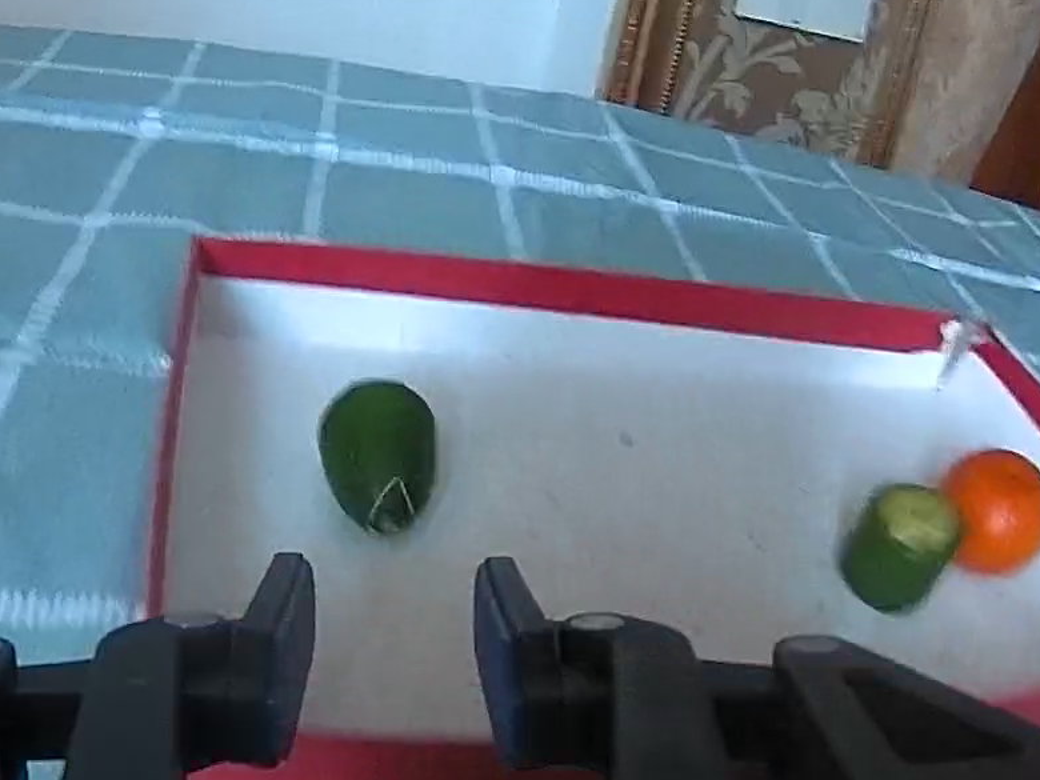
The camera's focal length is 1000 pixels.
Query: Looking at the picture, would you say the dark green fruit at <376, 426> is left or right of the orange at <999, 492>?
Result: left
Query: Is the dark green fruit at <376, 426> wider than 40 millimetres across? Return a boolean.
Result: false
